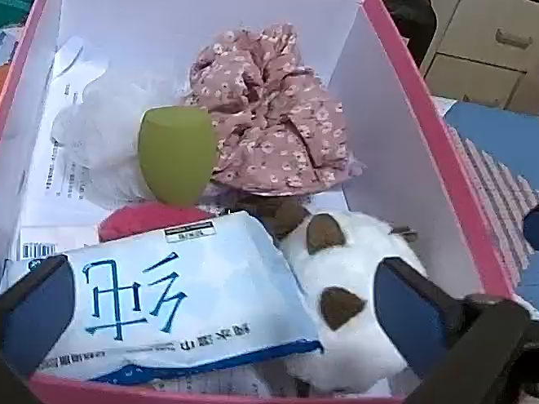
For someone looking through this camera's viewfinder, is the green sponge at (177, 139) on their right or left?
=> Left.
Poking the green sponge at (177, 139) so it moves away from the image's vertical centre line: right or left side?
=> Right.
